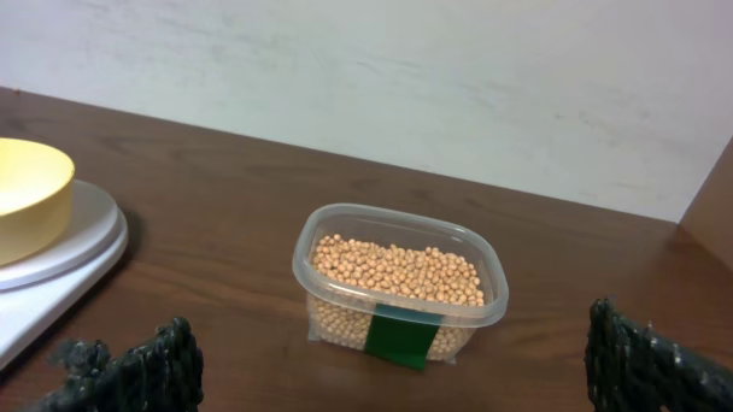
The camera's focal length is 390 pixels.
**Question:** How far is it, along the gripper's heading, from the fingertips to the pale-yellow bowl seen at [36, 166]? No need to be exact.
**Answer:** 216 millimeters

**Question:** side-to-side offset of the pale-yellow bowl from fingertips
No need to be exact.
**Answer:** Left: 270 millimeters

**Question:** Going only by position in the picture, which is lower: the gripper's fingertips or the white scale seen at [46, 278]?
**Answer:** The gripper's fingertips

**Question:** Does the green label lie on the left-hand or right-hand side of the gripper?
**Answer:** Right

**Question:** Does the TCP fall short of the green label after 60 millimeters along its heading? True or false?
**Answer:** True

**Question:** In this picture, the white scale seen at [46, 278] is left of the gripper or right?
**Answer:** Left

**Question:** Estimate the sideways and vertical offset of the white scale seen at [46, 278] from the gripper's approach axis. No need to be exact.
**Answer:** Left: 234 millimeters, then down: 80 millimeters

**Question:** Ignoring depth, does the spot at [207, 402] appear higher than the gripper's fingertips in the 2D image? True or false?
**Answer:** False

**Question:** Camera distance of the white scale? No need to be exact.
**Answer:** 268 millimeters

